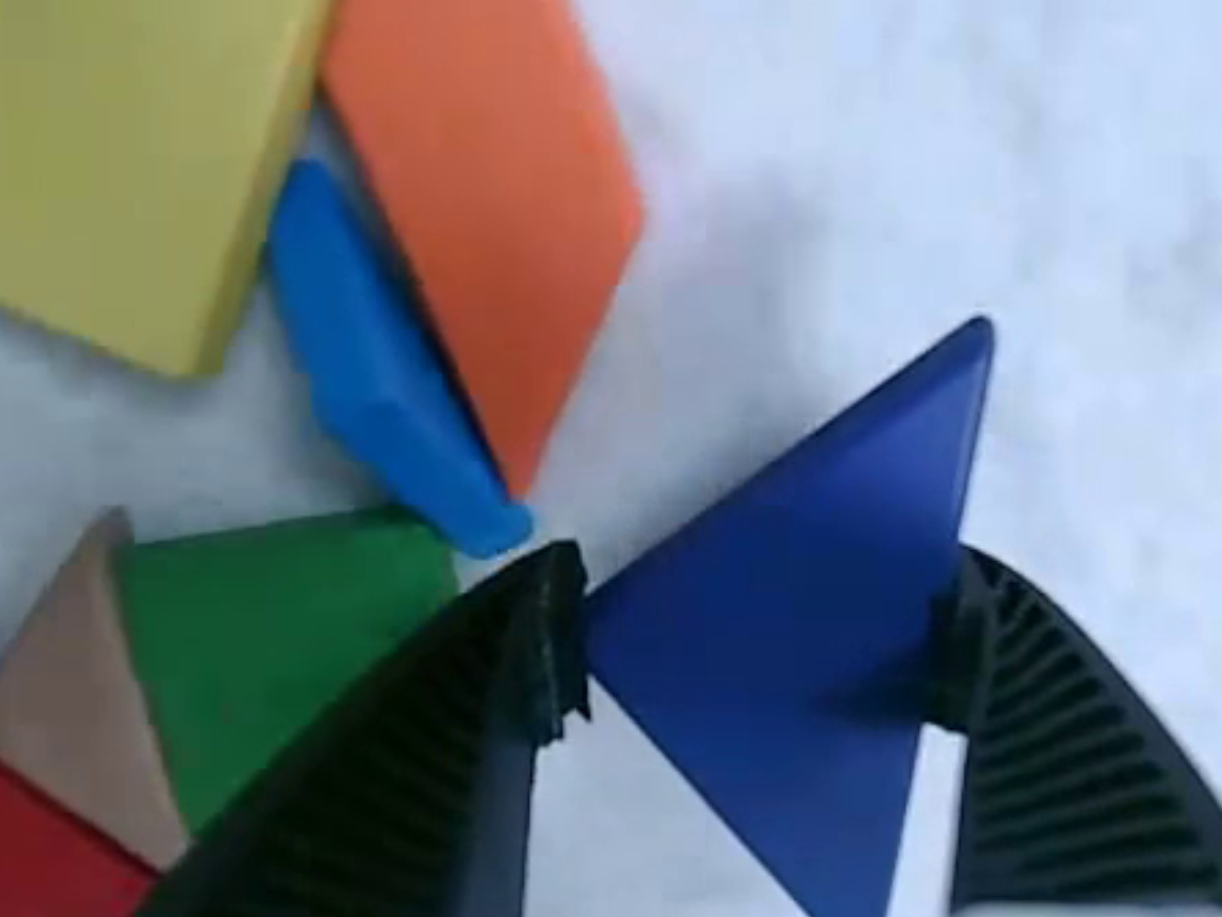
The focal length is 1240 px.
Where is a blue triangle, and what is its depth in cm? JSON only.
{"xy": [385, 402], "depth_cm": 12.3}
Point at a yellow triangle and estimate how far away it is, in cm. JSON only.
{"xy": [75, 72], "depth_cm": 12.4}
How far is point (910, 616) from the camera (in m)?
0.119
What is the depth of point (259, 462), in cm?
14.4
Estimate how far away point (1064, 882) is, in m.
0.086
